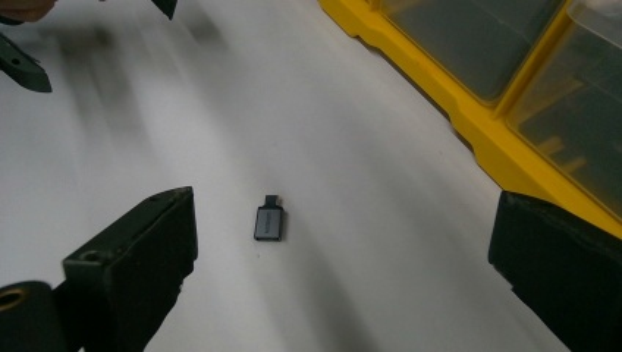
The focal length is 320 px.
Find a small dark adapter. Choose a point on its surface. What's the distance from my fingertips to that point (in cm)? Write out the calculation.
Where the fingertips would meet: at (335, 194), depth ≈ 11.2 cm
Small dark adapter: at (269, 223), depth ≈ 17.5 cm
Ahead = object depth - fingertip depth = 17.5 - 11.2 = 6.3 cm
Right of the fingertips ≈ -3.1 cm
Down from the fingertips ≈ 2.0 cm
Straight-line distance = sqrt(ahead^2 + right^2 + down^2) = sqrt(6.3^2 + (-3.1)^2 + 2.0^2) = 7.3 cm
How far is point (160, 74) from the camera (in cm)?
25.1
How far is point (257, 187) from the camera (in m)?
0.195
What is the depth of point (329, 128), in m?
0.216
